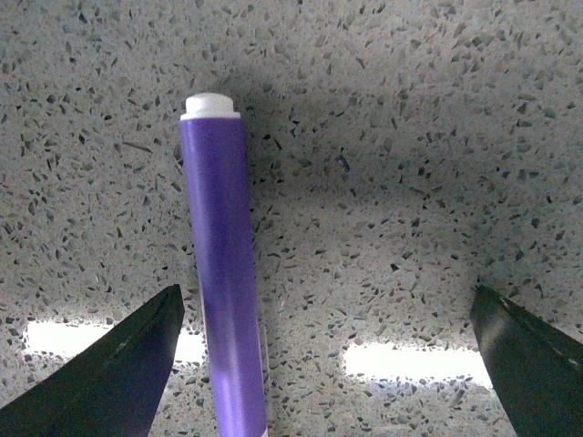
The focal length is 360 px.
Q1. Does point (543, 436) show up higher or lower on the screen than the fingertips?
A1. Point (543, 436) is lower in the image.

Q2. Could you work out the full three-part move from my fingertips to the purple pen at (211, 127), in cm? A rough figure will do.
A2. 3 centimetres left, then 5 centimetres up, then 1 centimetre forward.

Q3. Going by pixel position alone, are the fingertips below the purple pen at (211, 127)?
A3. Yes.

